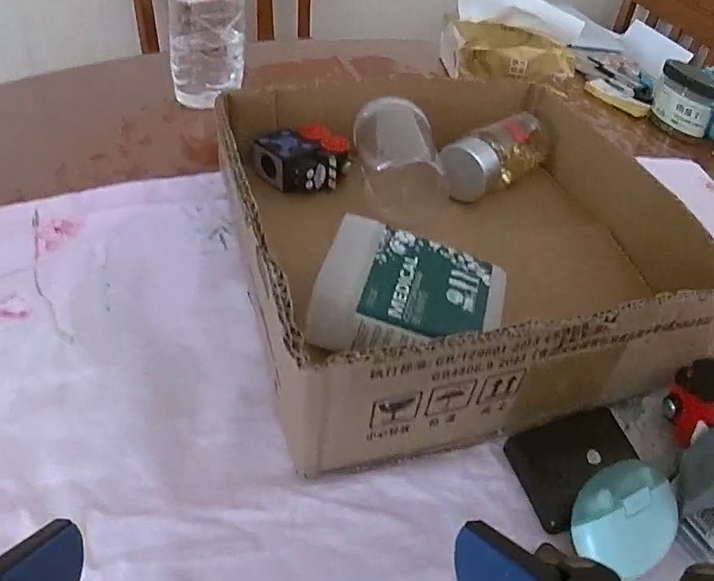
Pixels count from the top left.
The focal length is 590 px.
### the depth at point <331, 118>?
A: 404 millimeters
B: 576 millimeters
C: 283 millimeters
A

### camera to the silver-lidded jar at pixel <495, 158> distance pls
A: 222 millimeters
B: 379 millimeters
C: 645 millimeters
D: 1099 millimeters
B

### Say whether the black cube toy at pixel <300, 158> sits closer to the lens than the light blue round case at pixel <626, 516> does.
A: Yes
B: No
B

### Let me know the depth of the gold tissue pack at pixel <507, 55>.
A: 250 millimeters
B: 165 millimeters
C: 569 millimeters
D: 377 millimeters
C

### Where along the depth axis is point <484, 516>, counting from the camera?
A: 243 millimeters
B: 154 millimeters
A

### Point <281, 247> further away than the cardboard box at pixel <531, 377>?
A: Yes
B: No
A

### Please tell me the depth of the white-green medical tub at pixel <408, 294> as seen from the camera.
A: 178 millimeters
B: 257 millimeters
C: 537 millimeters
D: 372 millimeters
B

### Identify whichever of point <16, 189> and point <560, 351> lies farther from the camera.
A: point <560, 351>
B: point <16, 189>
B

